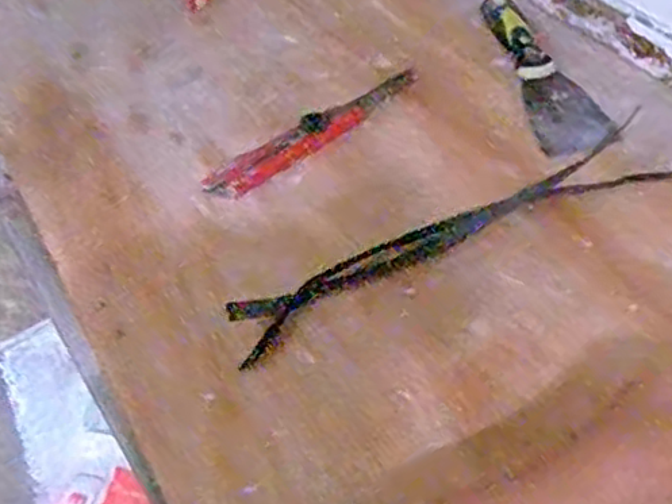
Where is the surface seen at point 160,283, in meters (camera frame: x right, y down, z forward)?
(-0.112, 0.020, 0.525)

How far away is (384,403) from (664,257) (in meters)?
0.20

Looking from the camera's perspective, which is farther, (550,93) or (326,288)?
(550,93)

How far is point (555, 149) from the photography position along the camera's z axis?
0.59 m

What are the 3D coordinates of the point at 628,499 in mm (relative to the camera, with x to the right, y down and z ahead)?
(136, 115, 379)

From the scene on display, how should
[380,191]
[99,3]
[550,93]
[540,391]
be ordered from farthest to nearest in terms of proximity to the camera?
[99,3]
[550,93]
[380,191]
[540,391]

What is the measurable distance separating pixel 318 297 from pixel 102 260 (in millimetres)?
145

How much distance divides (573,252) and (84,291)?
311 mm

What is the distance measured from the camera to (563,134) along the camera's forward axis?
596 mm

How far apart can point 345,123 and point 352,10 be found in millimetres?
159

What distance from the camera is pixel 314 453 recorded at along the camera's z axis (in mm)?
440

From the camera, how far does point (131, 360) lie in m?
0.49

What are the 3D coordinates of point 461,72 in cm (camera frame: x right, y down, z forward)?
(9.9, -14.2, 64.5)

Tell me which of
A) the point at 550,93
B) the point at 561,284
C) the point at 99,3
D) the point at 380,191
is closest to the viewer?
the point at 561,284

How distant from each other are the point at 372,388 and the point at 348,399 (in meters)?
0.01

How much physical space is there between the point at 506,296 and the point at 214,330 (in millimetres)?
180

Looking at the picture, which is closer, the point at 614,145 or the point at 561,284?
the point at 561,284

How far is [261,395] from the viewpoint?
468 mm

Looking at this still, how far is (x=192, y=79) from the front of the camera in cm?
66.8

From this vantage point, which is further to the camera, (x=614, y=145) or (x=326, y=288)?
(x=614, y=145)

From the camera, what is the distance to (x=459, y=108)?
0.62 meters

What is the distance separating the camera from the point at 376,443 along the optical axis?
0.44 metres

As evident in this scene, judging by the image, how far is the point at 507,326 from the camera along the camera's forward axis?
0.49 metres
